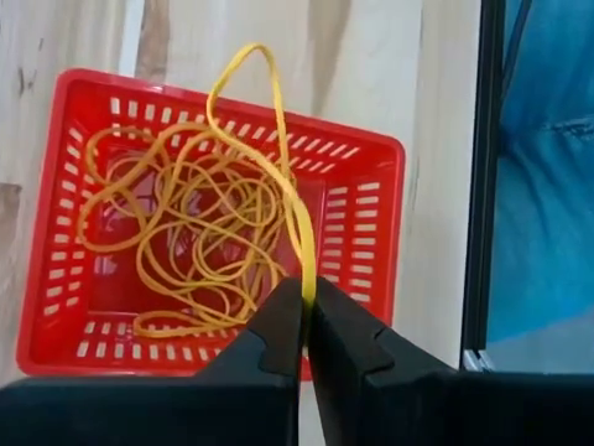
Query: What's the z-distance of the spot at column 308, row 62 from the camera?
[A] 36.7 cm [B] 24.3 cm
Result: [B] 24.3 cm
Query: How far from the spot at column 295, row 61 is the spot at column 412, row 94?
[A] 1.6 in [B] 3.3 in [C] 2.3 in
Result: [B] 3.3 in
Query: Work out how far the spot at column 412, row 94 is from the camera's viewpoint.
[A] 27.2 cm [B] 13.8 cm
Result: [A] 27.2 cm
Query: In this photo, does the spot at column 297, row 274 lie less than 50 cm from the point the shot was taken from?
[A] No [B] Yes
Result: [B] Yes
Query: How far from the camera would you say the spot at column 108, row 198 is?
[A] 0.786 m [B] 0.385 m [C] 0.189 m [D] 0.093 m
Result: [C] 0.189 m
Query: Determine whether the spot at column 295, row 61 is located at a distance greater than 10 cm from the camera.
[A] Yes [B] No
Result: [A] Yes
